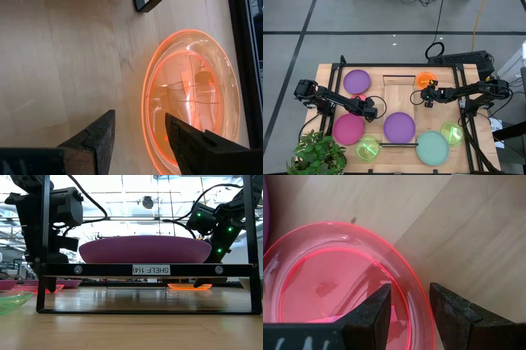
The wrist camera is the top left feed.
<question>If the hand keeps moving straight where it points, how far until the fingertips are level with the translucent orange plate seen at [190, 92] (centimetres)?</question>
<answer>About 5.9 cm.</answer>
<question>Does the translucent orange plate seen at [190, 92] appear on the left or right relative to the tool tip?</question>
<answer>I'm going with right.</answer>
